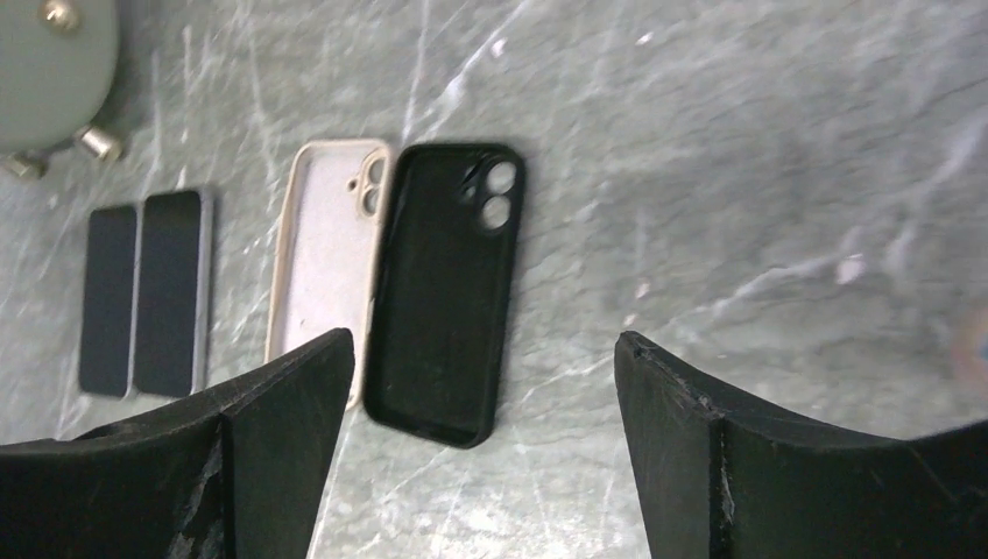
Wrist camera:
[request] How far should I advance the hand so its fingertips are level with the beige case at (340, 168) in cm?
[reply] roughly 16.1 centimeters
[request] left or right for the black case at (447, 259)
[reply] left
[request] How far ahead, along the approach direction, is the black case at (447, 259) from the gripper fingers in cm?
[reply] roughly 9.5 centimeters
[request] What lateral offset do the fingertips have to make up to be aligned with the beige case at (340, 168) in cm?
[reply] left 9.2 centimeters
